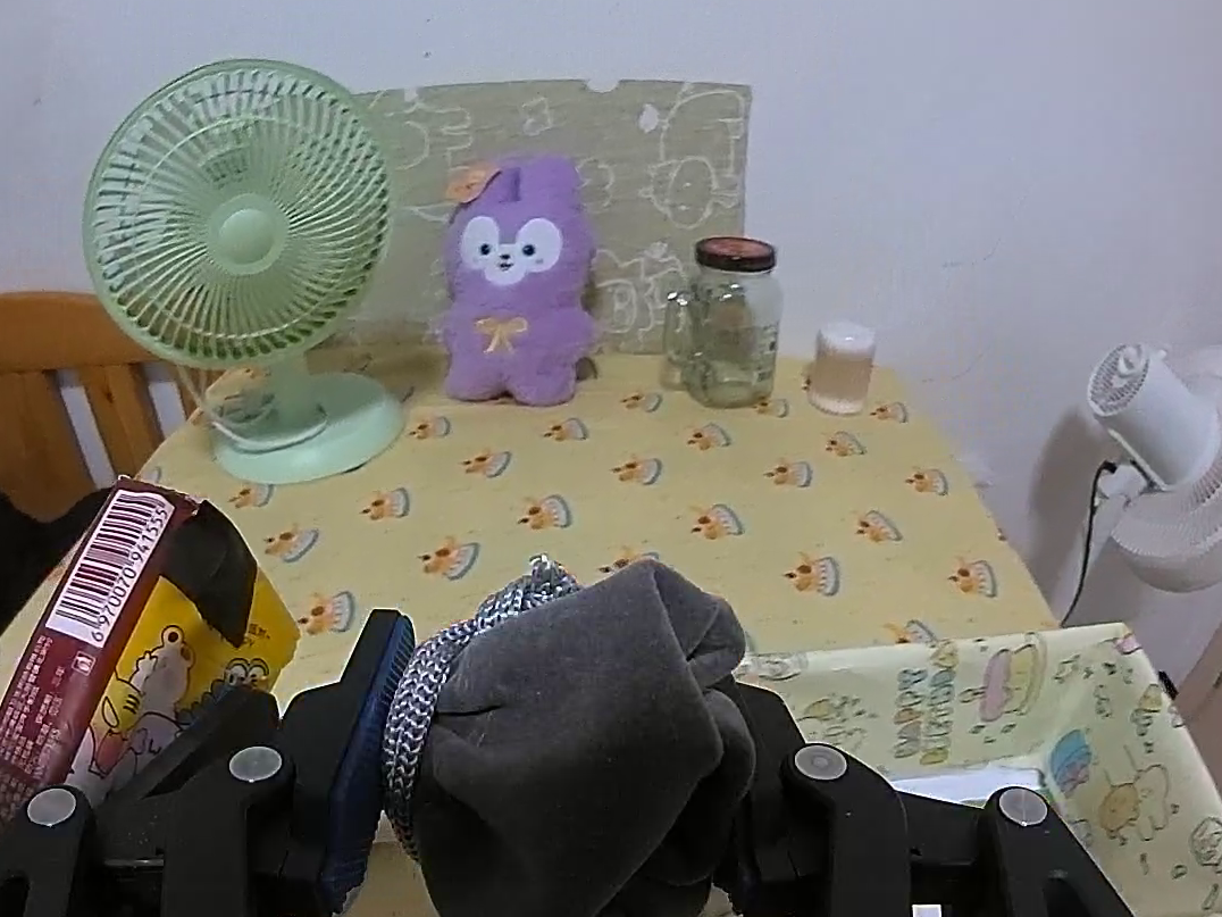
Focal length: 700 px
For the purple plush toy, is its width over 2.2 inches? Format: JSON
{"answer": true}
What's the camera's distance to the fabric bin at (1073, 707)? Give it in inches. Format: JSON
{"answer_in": 9.3}
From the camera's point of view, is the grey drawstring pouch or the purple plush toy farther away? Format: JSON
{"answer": "purple plush toy"}
